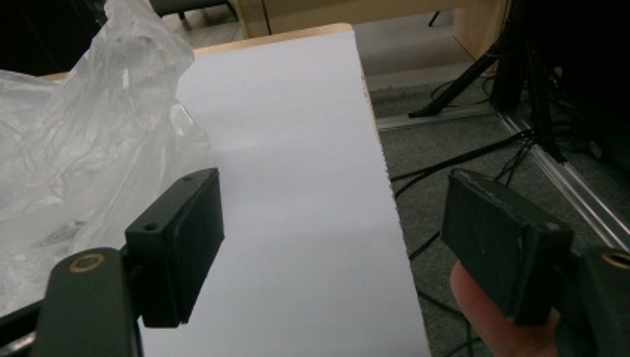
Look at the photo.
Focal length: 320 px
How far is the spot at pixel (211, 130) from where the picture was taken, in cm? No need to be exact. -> 28 cm
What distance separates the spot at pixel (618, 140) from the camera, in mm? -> 968 mm
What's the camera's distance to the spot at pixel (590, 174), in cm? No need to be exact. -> 102 cm
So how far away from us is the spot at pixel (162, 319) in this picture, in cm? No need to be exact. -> 7 cm
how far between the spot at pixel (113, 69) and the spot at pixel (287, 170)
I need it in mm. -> 117 mm
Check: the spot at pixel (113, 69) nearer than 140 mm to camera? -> no
